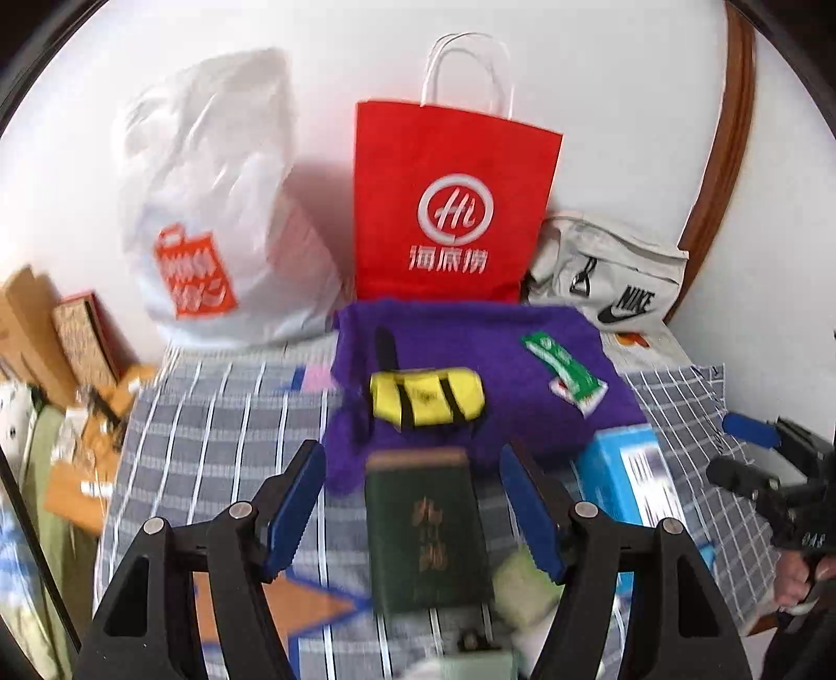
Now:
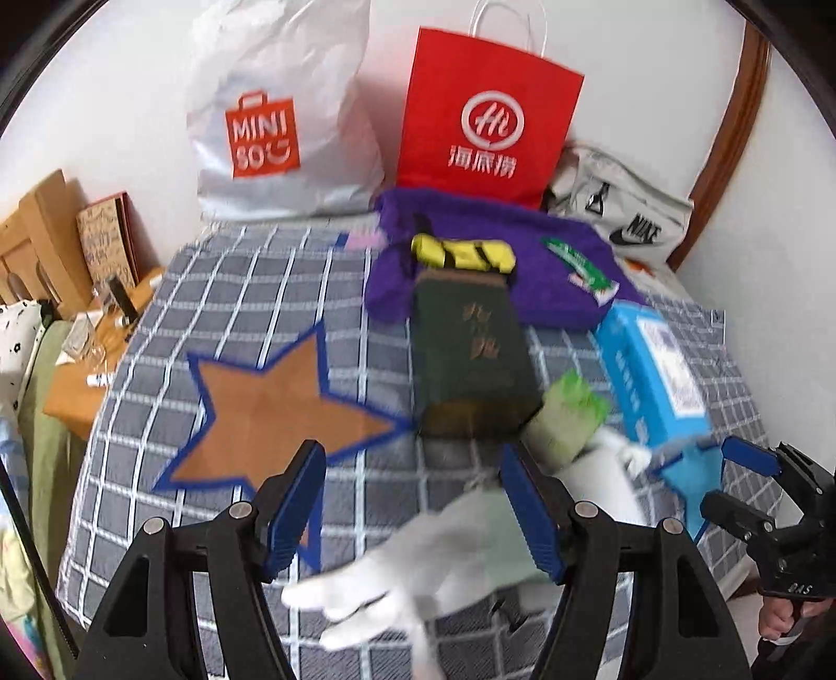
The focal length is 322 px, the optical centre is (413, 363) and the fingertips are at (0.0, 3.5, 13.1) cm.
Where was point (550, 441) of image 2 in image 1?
[507, 614]
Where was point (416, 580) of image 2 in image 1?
out of view
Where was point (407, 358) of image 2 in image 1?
[364, 533]
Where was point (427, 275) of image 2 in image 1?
[374, 461]
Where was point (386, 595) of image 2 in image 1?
out of view
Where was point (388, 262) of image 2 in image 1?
[339, 432]
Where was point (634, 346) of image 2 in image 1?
[614, 486]
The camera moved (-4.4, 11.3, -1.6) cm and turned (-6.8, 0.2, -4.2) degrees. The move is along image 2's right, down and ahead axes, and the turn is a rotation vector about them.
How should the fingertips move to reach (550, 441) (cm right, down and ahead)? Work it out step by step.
In image 1: (507, 614)
Lens distortion: too large to triangulate
Depth by eye ≈ 21.9 cm
Right of the camera ≈ 10.2 cm
Down from the camera ≈ 5.7 cm
Offset = (right, down, depth) − fingertips = (10.2, 5.7, 21.9) − (0.0, 3.5, 13.1) = (10.2, 2.2, 8.8) cm
Would closing now pinch that exact spot? no
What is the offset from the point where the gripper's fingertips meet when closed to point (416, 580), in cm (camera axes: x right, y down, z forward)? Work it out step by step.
In image 1: out of view, so can't triangulate
Depth by eye ≈ 16.3 cm
Right of the camera ≈ 0.2 cm
Down from the camera ≈ 13.1 cm
Offset = (right, down, depth) − fingertips = (0.2, 13.1, 16.3) − (0.0, 3.5, 13.1) = (0.2, 9.6, 3.2) cm
Would closing now pinch that exact spot? no
